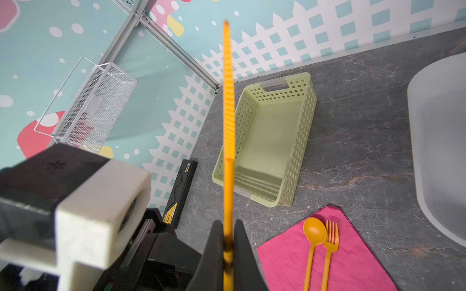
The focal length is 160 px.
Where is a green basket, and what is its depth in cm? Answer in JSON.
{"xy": [274, 115], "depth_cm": 49.7}
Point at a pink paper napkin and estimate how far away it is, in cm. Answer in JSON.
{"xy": [358, 273], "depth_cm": 25.7}
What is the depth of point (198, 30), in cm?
60.5
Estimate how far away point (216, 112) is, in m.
0.740
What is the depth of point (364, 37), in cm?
40.9
